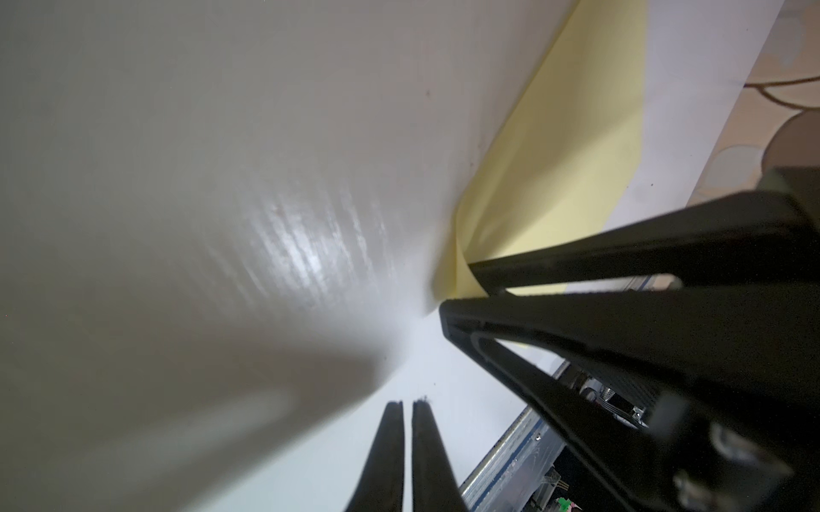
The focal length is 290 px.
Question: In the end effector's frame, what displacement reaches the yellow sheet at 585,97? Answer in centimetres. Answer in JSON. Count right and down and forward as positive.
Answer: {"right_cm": 6.9, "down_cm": -8.9, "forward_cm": 6.4}

